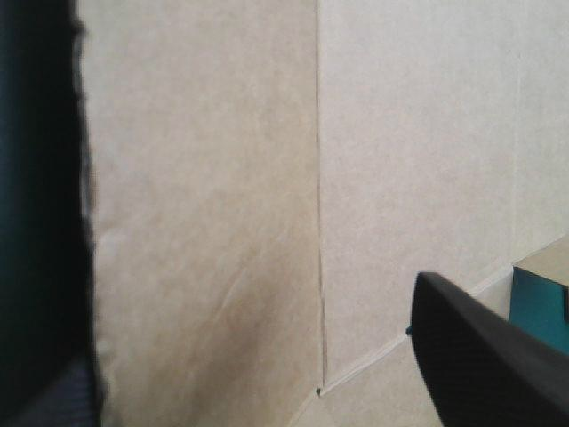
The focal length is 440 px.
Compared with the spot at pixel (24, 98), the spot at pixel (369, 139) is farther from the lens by 8.7 centimeters.
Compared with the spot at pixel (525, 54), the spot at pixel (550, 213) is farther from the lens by 7.2 centimeters.
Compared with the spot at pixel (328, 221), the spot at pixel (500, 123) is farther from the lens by 9.0 centimeters.
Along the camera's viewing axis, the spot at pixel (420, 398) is 25.3 centimeters out.
